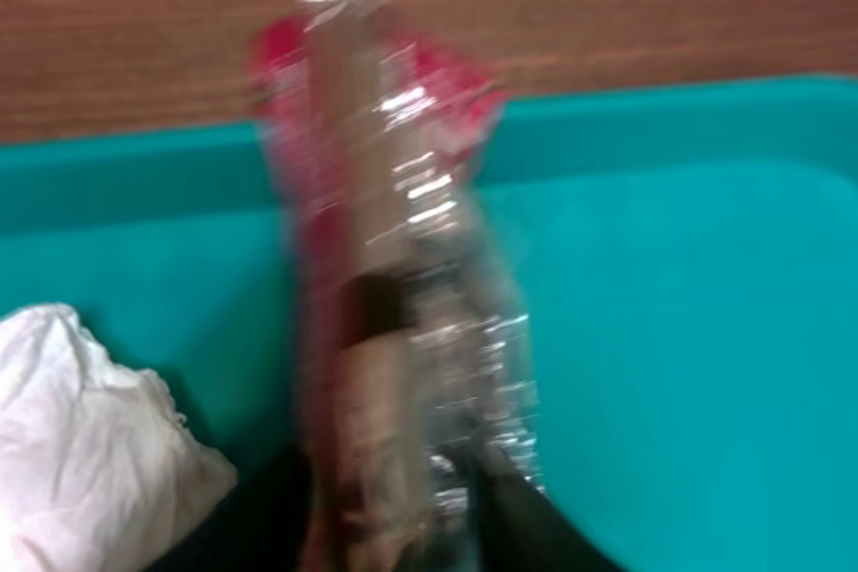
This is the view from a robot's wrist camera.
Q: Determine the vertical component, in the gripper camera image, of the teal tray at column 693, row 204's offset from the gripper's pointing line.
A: 3.5 cm up
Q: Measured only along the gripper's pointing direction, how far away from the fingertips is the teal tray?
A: approx. 5.2 cm
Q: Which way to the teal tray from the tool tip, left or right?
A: right
